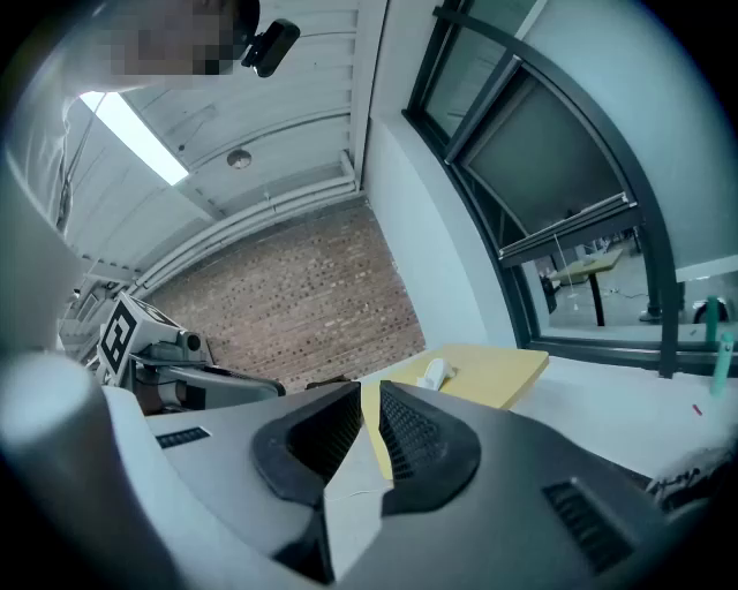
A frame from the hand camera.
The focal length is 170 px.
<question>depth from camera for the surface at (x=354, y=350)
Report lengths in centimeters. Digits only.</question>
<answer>204.2</answer>
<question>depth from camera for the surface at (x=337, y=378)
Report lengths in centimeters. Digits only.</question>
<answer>193.9</answer>
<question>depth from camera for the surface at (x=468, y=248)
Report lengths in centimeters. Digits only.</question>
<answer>104.6</answer>
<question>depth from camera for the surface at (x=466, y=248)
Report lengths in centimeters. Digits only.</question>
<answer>104.4</answer>
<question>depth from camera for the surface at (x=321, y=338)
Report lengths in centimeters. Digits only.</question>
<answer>201.7</answer>
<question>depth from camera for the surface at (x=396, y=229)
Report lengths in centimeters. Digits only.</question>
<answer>178.1</answer>
